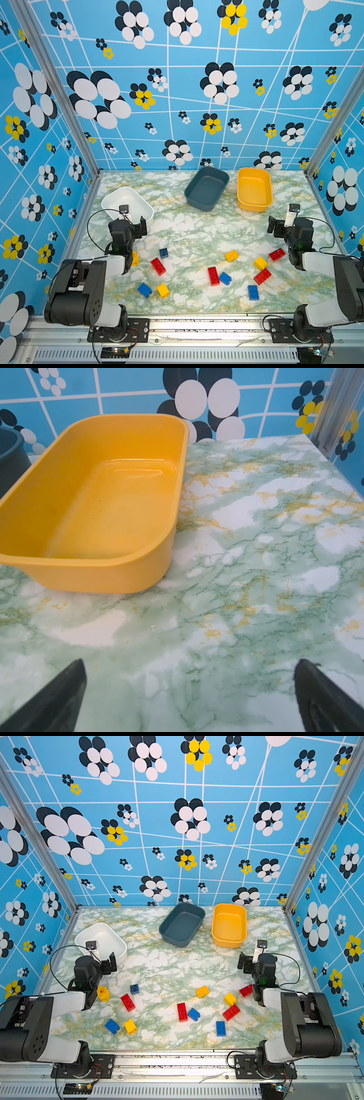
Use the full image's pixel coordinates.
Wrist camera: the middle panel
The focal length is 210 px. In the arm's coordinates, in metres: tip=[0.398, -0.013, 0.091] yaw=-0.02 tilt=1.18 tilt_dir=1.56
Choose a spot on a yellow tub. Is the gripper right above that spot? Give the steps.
Yellow tub: pixel (98, 505)
Spot straight below the gripper: (188, 701)
Gap right in the picture ≈ -0.117 m
Gap up in the picture ≈ 0.205 m
Picture right, in the arm's axes = (cos(yaw), sin(yaw)) = (cos(-0.02), sin(-0.02)) = (1.000, -0.020)
Picture up, in the arm's axes = (-sin(yaw), cos(yaw)) = (0.020, 1.000)
Move = gap right × picture right + gap up × picture up = -0.117 × (1.000, -0.020) + 0.205 × (0.020, 1.000) = (-0.113, 0.207) m
New position = tip + move = (0.398, -0.013) + (-0.113, 0.207) = (0.285, 0.194) m
Length of the move = √((-0.113)² + 0.207²) = 0.236 m
Lined up (within 0.02 m)? 0.236 ≥ 0.02, so no
